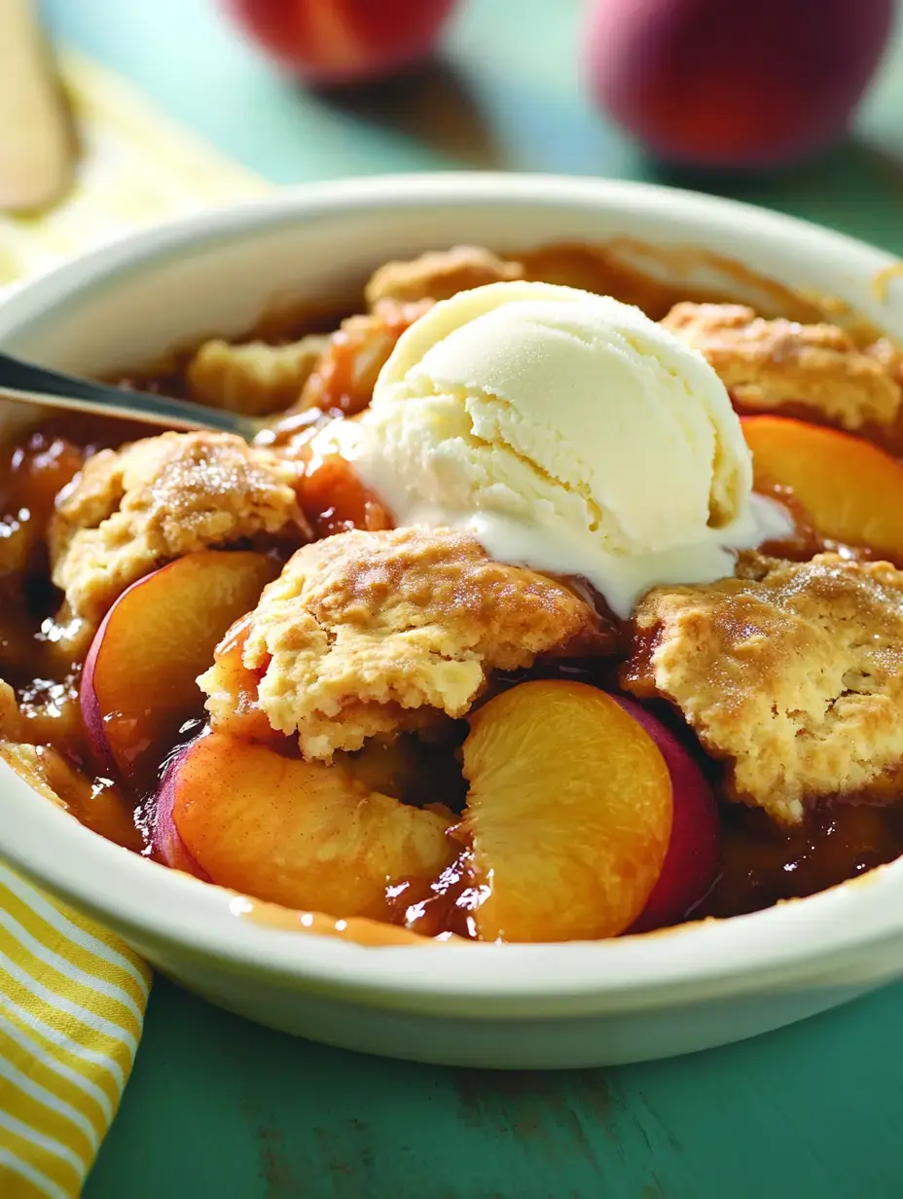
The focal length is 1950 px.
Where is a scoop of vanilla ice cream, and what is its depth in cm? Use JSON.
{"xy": [563, 440], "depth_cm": 31.8}
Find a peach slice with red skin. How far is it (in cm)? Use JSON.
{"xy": [298, 828], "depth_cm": 28.6}
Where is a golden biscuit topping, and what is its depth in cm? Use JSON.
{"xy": [393, 634], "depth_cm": 29.7}
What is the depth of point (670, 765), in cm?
29.1
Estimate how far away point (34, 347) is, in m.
0.368
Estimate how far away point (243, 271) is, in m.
0.400
